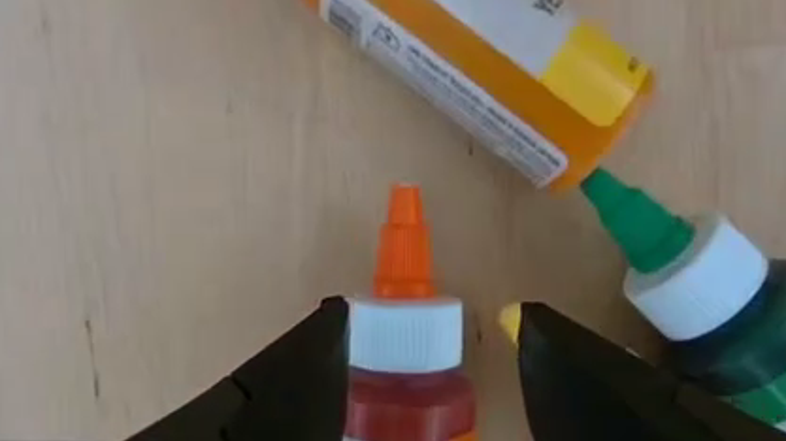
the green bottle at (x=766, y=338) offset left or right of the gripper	right 0.070 m
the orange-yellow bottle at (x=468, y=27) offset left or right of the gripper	right 0.008 m
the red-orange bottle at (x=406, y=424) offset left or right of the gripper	left 0.004 m
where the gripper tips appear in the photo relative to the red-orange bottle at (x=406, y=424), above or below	above
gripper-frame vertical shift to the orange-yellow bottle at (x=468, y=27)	up 0.050 m
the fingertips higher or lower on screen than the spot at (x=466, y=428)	higher
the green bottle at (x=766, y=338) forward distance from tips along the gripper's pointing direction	0.012 m
